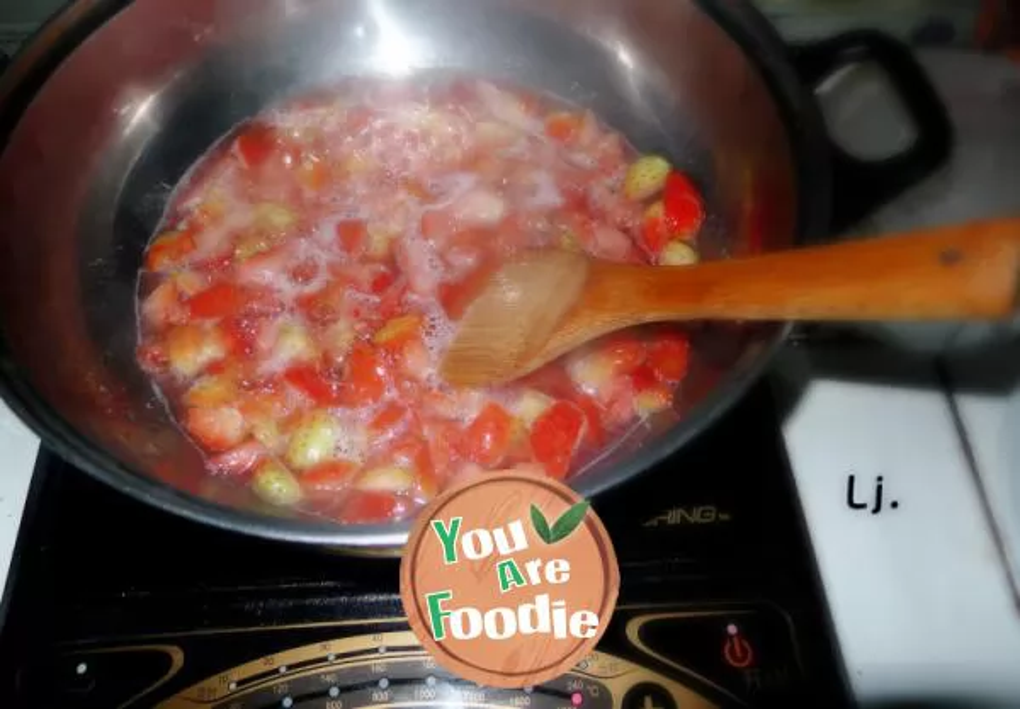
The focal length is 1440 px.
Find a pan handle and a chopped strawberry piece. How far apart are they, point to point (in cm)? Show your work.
Pan handle: pixel (913, 99), depth ~ 57.6 cm
Chopped strawberry piece: pixel (558, 437), depth ~ 58.4 cm
Offset across the image ~ 19.6 cm
Depth offset = 58.4 - 57.6 = 0.8 cm
Straight-line distance = sqrt(offset across the image**2 + depth offset**2) = sqrt(19.6**2 + 0.8**2) = 19.6 cm
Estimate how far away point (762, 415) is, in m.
0.575
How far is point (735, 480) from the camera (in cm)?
56.1
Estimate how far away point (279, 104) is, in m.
0.713
